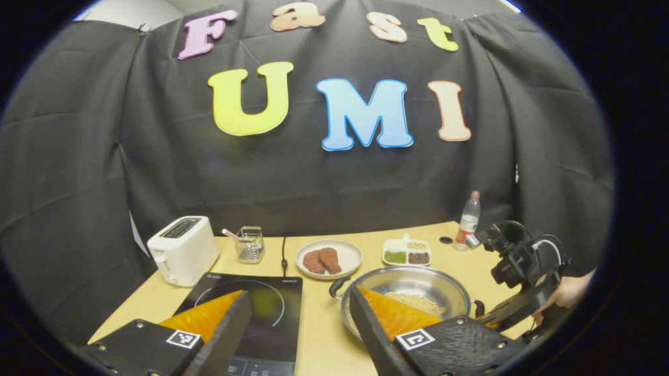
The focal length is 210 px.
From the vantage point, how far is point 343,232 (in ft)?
2.950

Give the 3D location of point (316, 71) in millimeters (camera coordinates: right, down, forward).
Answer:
(-54, -532, 720)

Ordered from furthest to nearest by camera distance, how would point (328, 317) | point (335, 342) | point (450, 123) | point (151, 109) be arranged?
point (450, 123) > point (151, 109) > point (328, 317) > point (335, 342)

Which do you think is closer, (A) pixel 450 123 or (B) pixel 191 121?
(B) pixel 191 121

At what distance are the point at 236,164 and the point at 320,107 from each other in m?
0.419

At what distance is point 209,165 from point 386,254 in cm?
77.3

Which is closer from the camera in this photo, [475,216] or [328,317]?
[328,317]

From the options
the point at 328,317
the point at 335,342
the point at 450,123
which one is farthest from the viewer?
the point at 450,123

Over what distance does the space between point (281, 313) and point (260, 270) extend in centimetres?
26.1

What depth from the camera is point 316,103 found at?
2.462ft

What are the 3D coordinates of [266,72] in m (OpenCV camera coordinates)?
(-0.250, -0.523, 0.680)

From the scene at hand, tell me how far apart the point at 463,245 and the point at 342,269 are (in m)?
0.474

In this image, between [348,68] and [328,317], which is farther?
[348,68]

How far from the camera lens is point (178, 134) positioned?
670 mm

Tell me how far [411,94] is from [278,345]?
1.058m

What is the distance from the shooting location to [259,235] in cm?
68.1

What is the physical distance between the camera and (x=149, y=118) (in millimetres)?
612

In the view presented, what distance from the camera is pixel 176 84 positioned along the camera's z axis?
2.008ft

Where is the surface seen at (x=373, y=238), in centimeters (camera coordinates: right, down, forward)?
(16.6, 23.3, 83.0)

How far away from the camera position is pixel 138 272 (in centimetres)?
57.8

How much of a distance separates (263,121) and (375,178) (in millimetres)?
518

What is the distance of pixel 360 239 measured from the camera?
82.7cm

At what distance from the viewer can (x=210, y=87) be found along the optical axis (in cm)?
65.4
